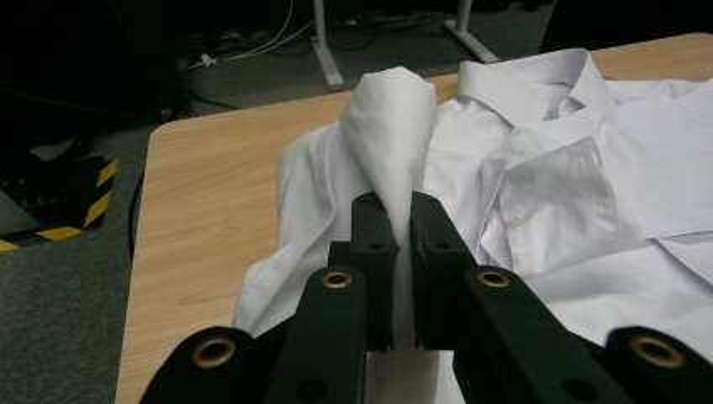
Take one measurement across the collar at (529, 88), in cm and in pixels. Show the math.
Physical size ≈ 16.3 cm
Opposite edges: (461, 95), (604, 81)
Size in pixels = sqrt((604 - 461)^2 + (95 - 81)^2) = 144 px
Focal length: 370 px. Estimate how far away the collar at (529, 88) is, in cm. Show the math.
Distance = focal length * physical size / size in pixels = 370 * 16.3 / 144 = 41.9 cm
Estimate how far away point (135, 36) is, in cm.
108.3
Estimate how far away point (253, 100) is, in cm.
153.1
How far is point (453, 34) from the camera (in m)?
1.905
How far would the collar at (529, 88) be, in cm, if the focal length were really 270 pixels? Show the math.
Distance = focal length * physical size / size in pixels = 270 * 16.3 / 144 = 30.6 cm
